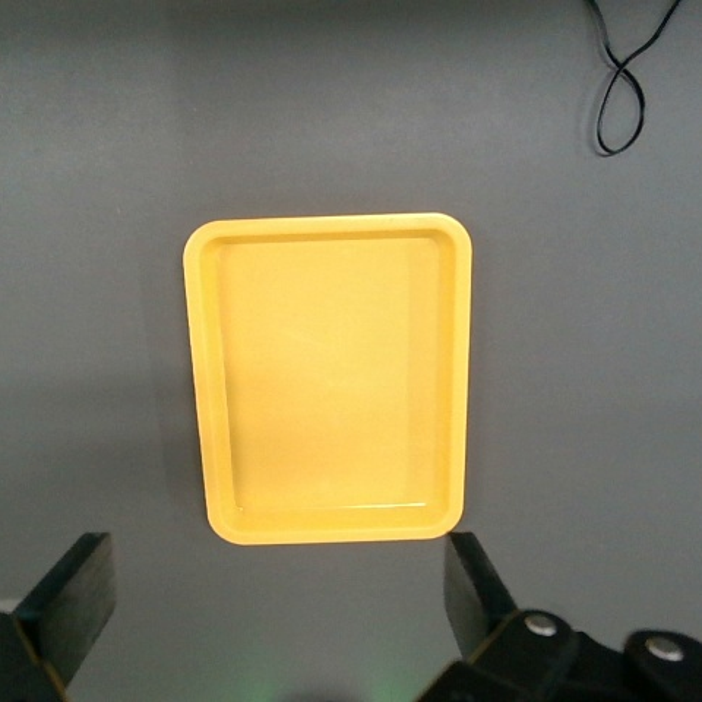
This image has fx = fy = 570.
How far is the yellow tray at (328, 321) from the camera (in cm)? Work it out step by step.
True size ≈ 33.3 cm
Edges: (326, 216), (336, 539)
Size in pixels = √((336 − 326)² + (539 − 216)²) = 323 px
Depth = focal length × true size / size in pixels = 570 × 33.3 / 323 = 58.8 cm
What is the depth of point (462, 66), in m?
0.503
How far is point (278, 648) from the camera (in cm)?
66.4
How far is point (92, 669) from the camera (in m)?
0.674
